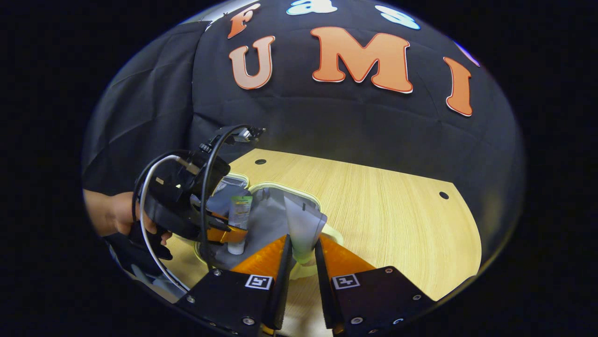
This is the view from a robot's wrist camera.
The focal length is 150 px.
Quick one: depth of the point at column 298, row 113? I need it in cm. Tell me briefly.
The camera is separated from the point at column 298, row 113 by 58.6 centimeters.
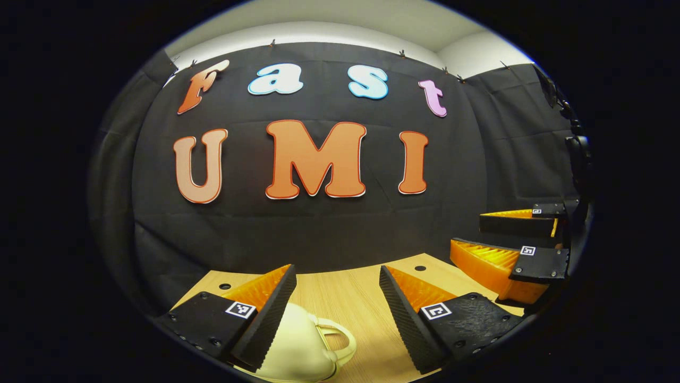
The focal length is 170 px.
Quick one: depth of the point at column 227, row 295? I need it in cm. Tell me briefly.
The camera is separated from the point at column 227, row 295 by 7.3 centimeters.
